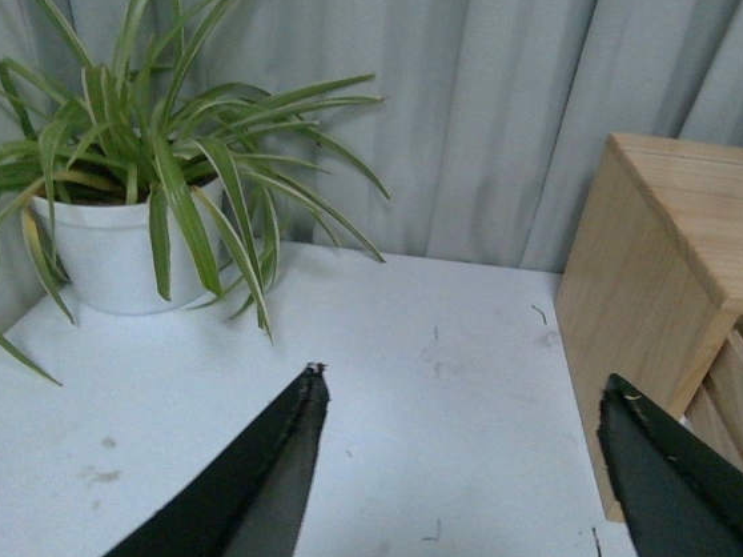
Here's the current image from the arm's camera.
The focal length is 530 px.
(1) Say whether the potted spider plant at (127, 196) is less than 0.3 meters from the pincer tips.
Solution: nope
